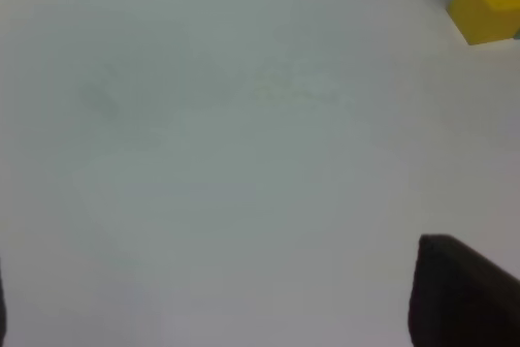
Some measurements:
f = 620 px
For alignment with the yellow block at pixel (484, 7), would you move the gripper left or right? Reply in plain English. Going by the photo, right.
please estimate depth for the yellow block at pixel (484, 7)
Reply in plain English. Maybe 44 centimetres.
